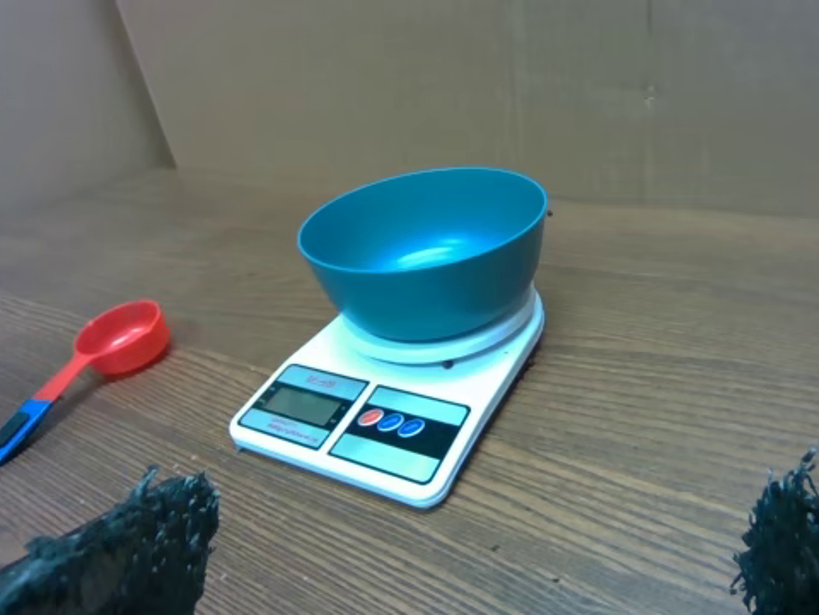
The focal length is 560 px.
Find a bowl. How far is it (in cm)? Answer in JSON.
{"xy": [422, 245], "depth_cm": 45.3}
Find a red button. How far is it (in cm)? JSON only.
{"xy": [374, 415], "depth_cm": 33.1}
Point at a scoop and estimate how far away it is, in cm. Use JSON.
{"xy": [123, 339], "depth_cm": 44.8}
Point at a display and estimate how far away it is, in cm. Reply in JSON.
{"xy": [306, 407], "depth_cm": 34.8}
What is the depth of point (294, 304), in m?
0.502
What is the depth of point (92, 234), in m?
0.731
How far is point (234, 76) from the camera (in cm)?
80.5
